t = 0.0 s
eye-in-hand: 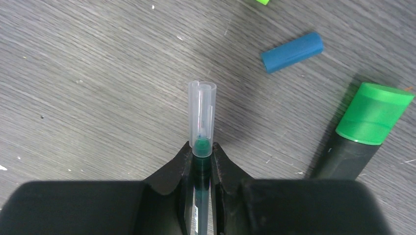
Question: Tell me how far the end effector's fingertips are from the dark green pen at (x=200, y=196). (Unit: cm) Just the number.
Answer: 4.0

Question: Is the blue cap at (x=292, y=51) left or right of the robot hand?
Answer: right

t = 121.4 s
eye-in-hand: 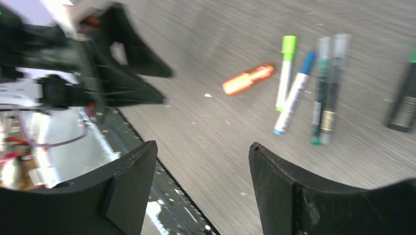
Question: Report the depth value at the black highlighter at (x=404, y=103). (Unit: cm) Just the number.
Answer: 22.6

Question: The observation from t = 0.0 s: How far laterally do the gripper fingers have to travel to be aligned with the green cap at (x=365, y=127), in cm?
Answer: 9.6 to the right

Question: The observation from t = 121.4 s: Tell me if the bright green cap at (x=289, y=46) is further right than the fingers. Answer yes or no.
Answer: Yes.

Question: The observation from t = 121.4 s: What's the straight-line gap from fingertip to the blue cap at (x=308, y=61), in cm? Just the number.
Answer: 21.8

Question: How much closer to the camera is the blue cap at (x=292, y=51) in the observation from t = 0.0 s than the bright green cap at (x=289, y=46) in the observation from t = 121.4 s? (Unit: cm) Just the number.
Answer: 18.2

